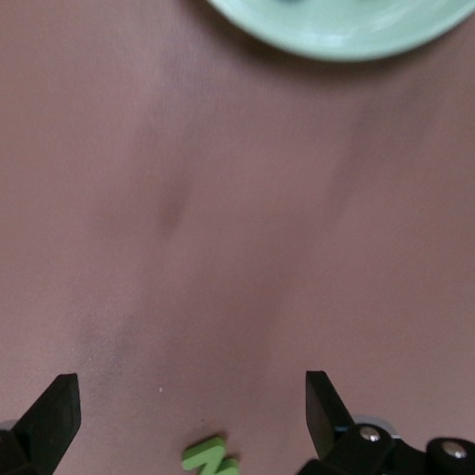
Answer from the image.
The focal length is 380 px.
[request] Looking at the gripper, is the green plate at (337, 30) off to its left or its right?
[reply] right
[request] What's the remaining forward stroke to the green plate at (337, 30), in centimeters? Leave out the unit.
[reply] 5.1
